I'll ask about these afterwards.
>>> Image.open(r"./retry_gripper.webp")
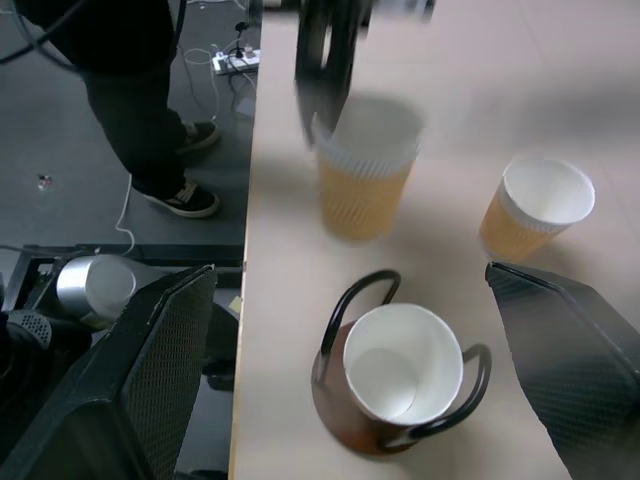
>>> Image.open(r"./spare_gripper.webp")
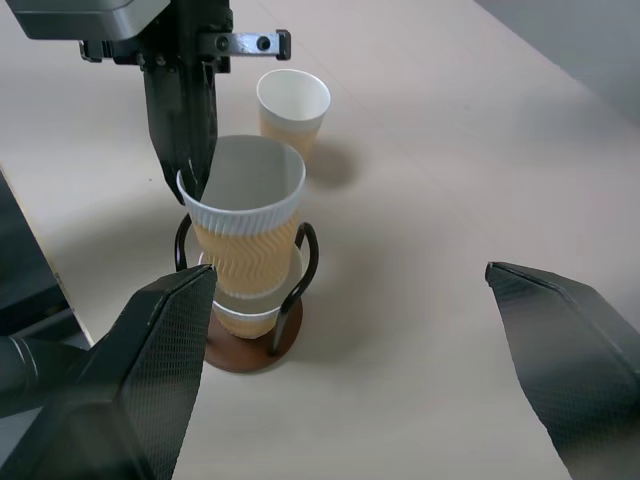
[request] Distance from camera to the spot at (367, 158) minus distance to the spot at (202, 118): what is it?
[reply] 29.6 centimetres.
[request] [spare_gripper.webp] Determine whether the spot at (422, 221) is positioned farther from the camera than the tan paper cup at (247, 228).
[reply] Yes.
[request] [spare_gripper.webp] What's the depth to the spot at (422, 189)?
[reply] 48.9 centimetres.
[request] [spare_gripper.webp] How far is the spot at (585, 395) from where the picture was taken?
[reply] 6.7 centimetres.
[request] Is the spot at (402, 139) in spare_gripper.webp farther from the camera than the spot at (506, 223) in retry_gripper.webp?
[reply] Yes.
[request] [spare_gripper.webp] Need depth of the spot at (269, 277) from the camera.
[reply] 25.1 centimetres.
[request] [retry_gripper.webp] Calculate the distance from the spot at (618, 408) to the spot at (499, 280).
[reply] 4.0 centimetres.
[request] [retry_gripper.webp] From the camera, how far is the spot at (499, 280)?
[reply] 9.7 centimetres.
